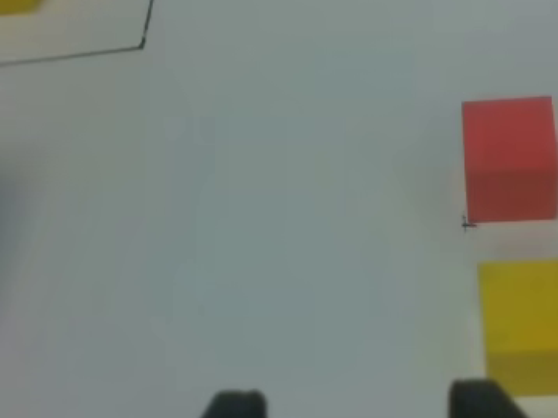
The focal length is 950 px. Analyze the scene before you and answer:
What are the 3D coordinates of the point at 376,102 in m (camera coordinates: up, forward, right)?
(0.056, 0.493, 0.051)

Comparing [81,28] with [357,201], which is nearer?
[357,201]

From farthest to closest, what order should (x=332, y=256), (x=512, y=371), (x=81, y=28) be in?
(x=81, y=28), (x=332, y=256), (x=512, y=371)

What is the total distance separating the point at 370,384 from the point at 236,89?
0.641 ft

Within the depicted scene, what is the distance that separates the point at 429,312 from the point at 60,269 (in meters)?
0.18

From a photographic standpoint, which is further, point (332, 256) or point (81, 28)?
point (81, 28)

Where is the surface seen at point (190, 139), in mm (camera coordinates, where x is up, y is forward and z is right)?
(37, 501, -46)

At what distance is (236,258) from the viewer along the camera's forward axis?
1.468ft

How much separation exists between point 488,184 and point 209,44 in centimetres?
20.6

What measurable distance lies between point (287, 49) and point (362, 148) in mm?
90

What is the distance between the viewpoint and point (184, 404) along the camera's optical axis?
0.40 m

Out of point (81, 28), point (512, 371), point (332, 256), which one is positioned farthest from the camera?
point (81, 28)

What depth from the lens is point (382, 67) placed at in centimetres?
50.7

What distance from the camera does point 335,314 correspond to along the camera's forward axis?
16.44 inches

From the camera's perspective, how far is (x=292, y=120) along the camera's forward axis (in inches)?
19.50

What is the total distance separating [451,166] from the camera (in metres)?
0.46

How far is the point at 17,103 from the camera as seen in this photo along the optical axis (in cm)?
54.3

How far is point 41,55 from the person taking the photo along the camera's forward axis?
566 mm

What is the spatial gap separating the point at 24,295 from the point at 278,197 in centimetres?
12.9

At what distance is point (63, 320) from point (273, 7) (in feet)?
0.74

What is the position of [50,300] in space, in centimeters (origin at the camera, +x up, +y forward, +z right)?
(-4.3, 45.2, -10.7)

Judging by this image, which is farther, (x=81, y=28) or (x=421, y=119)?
(x=81, y=28)

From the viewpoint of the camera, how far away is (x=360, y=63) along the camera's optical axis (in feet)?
1.68
